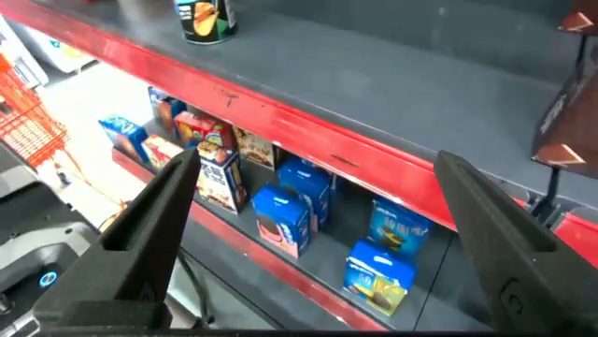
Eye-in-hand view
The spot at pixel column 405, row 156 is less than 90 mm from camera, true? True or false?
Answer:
False
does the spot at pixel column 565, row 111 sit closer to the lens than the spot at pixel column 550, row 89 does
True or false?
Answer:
True
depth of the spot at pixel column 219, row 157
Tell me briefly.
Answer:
The depth is 599 mm.
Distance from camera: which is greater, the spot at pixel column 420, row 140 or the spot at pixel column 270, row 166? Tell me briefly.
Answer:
the spot at pixel column 270, row 166
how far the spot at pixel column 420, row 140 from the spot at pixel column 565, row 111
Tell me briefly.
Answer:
Around 87 mm.
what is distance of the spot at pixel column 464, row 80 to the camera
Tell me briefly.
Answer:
Approximately 285 mm.
